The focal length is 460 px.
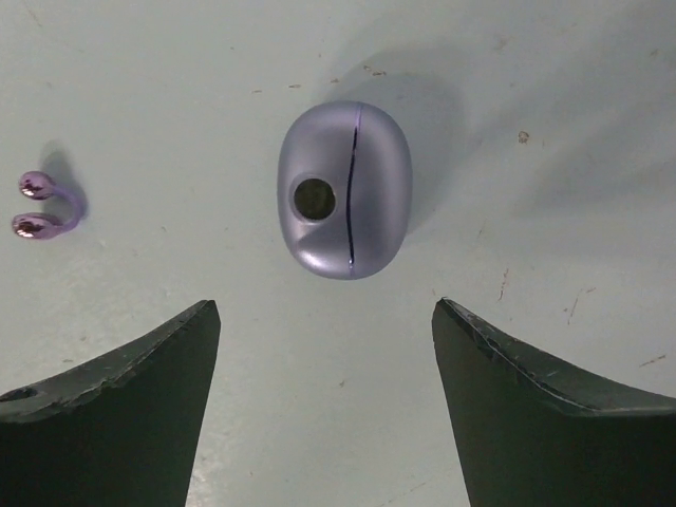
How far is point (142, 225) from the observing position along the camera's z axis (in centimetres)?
19.6

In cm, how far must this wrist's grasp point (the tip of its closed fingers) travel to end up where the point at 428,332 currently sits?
6.3

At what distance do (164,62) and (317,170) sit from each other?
7.9cm

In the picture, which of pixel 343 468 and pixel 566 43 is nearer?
pixel 566 43

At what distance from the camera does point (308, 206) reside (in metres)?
0.15

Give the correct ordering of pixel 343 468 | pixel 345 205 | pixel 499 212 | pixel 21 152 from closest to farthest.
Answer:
pixel 345 205
pixel 499 212
pixel 21 152
pixel 343 468

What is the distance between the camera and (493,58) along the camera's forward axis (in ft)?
0.52

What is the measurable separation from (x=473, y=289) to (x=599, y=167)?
0.06 metres

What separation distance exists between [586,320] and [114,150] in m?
0.20

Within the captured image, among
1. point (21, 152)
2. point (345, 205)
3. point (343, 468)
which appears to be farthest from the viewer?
point (343, 468)

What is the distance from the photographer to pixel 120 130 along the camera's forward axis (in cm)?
18.4

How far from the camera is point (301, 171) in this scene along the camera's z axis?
154 millimetres

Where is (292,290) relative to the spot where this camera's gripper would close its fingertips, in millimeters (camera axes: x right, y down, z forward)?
(-16, -2, 46)

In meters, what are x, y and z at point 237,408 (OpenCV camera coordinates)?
(-0.049, 0.075, 0.219)

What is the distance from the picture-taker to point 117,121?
0.18 meters

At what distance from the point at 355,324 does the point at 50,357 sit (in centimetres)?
15.9

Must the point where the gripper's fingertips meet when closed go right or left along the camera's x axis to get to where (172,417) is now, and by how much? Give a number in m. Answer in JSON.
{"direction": "left", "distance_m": 0.034}

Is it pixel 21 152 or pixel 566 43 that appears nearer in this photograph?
pixel 566 43

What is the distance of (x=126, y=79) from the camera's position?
0.18m

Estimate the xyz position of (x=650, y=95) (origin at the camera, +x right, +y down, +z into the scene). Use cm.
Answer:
(10.5, -5.3, 15.5)

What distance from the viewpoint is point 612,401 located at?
0.07m

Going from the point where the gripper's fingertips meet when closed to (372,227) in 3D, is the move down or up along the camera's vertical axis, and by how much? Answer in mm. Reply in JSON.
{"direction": "up", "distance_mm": 27}

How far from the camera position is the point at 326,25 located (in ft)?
0.53

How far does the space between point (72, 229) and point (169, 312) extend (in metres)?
0.06

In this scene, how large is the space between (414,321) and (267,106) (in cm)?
10.5

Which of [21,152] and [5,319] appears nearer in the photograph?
[21,152]

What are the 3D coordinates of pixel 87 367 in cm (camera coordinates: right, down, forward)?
(-5.0, 2.3, 8.8)
